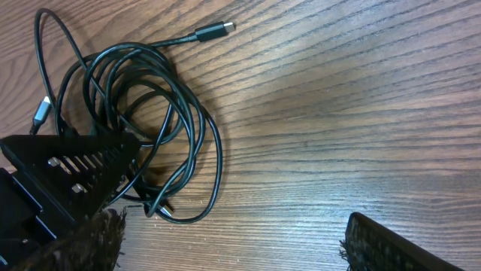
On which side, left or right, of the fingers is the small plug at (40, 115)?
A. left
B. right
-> A
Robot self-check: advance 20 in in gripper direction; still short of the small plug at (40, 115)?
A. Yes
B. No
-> B
